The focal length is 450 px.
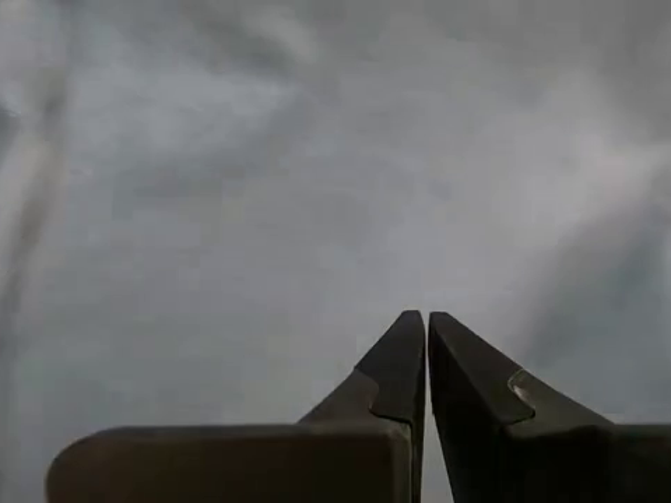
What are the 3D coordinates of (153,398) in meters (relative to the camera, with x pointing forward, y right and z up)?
(0.129, -0.050, -0.040)

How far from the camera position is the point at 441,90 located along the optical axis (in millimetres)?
192

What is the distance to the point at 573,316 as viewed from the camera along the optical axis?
0.180m

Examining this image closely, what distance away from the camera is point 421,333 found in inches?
3.58

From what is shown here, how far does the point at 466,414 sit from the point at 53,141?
0.457 ft

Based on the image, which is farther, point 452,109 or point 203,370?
point 452,109

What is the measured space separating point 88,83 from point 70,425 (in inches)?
4.03

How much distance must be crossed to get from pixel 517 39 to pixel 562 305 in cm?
13.4

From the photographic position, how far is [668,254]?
20.8cm

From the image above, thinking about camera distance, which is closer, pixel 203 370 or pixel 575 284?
pixel 203 370

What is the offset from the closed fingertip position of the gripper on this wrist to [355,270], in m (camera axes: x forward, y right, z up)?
(0.048, -0.014, 0.014)

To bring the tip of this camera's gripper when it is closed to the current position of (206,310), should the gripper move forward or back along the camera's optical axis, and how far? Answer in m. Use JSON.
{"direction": "forward", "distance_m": 0.031}

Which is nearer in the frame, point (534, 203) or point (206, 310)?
point (206, 310)

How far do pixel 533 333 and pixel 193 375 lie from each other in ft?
0.408

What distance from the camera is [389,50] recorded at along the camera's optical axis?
0.190 meters

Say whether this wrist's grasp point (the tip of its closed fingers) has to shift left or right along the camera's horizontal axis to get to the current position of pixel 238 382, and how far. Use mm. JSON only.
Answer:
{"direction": "left", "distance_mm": 50}

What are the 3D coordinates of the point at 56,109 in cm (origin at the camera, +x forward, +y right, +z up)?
(14.5, -8.4, 4.3)

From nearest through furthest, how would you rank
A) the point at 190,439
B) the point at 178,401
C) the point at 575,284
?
1. the point at 190,439
2. the point at 178,401
3. the point at 575,284

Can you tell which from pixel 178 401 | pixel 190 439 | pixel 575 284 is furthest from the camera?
pixel 575 284

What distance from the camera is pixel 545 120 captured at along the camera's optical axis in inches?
8.18

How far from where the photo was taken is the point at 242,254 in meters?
0.147

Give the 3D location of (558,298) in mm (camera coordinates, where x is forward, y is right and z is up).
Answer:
(180, 93, -20)

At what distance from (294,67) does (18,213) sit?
101 millimetres

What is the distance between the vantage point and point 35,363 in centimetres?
12.4

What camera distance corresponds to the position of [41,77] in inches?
5.80

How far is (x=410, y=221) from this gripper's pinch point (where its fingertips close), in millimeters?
68

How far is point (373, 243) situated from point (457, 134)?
0.216 feet
